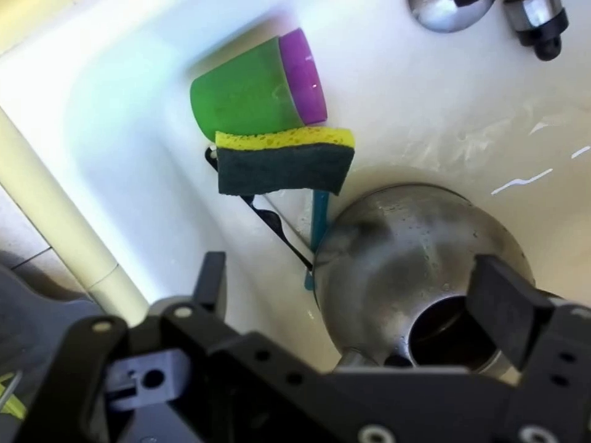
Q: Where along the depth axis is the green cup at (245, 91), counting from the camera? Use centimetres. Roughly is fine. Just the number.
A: 35
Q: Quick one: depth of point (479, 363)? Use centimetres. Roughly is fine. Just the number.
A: 37
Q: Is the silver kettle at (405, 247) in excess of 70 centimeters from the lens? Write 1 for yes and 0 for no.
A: 0
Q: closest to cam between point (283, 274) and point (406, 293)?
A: point (406, 293)
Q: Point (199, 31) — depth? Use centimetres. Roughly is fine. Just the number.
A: 37
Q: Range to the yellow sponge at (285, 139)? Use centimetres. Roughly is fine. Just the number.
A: 36
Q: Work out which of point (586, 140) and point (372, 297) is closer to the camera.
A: point (372, 297)
